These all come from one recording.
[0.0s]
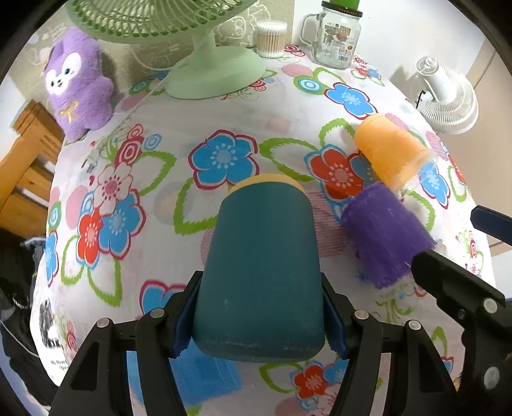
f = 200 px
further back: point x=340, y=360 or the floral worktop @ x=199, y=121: the floral worktop @ x=199, y=121
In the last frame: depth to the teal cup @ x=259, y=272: 8.5 cm
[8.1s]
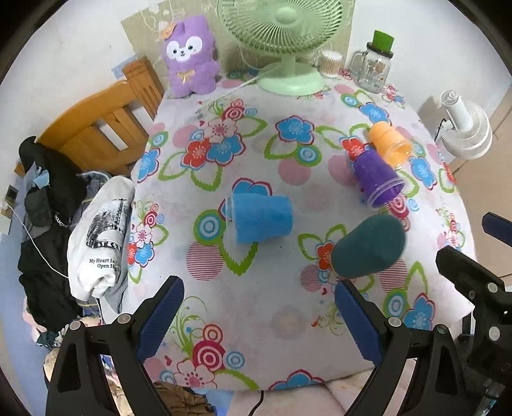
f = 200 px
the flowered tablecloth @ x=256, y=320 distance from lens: 24.5 cm
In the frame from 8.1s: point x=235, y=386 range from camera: 21.1 cm
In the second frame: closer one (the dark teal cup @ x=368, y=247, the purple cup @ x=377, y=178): the dark teal cup
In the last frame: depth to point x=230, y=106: 38.2 cm
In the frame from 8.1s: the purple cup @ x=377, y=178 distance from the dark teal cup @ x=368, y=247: 12.6 cm
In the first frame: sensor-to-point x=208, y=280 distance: 9.2 cm
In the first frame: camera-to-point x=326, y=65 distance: 26.7 cm
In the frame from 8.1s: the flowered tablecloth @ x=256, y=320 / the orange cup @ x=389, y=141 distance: 35.1 cm
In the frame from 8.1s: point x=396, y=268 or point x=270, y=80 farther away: point x=270, y=80
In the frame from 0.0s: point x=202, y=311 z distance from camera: 8.3 cm
